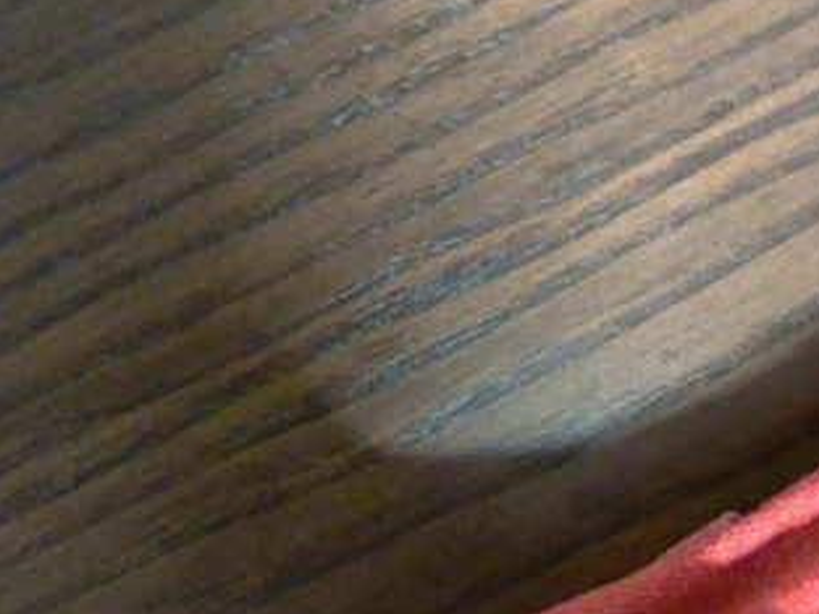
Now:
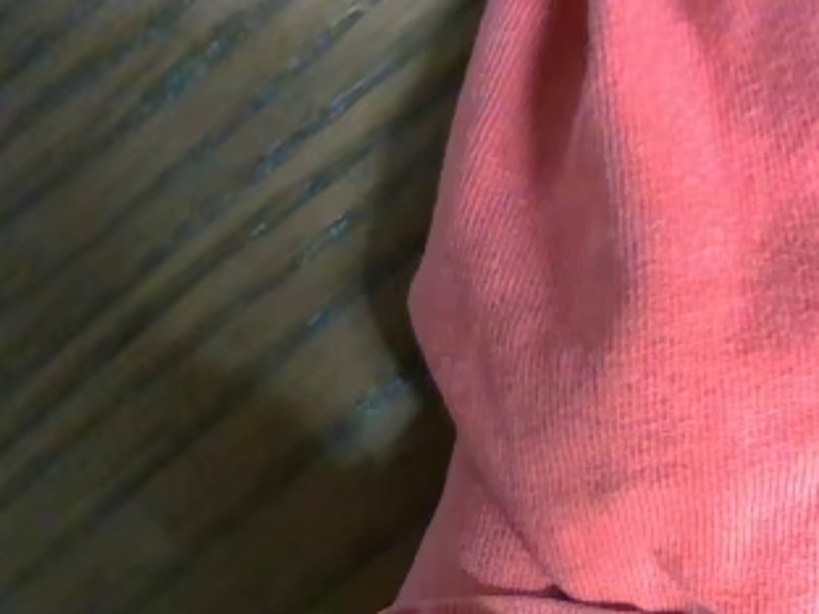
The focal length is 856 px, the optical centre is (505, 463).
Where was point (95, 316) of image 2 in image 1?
[662, 148]
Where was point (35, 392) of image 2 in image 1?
[593, 204]
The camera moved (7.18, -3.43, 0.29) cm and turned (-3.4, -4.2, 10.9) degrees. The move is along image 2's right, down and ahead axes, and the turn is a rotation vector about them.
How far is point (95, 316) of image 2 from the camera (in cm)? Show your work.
In image 1: (662, 148)
Lens distortion: small
With the camera's turn undone = (662, 148) rotated by (3.4, 4.2, -10.9) degrees = (662, 53)
Shift in x = 662 − 95 = 567 px
Pixels from centre = 662 − 505 = 157 px
Depth = (focal length × move right − pixels from centre × move ahead) / shift = (856 × 7.18 − 157 × 0.29) / 567 = (6146.08 − 45.53) / 567 = 6100.55 / 567 = 10.8 cm
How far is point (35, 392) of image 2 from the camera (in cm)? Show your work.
In image 1: (593, 204)
Lens distortion: small
With the camera's turn undone = (593, 204) rotated by (3.4, 4.2, -10.9) degrees = (602, 127)
Shift in x = 602 − 35 = 567 px
Pixels from centre = 602 − 505 = 97 px
Depth = (focal length × move right − pixels from centre × move ahead) / shift = (856 × 7.18 − 97 × 0.29) / 567 = (6146.08 − 28.13) / 567 = 6117.95 / 567 = 10.8 cm
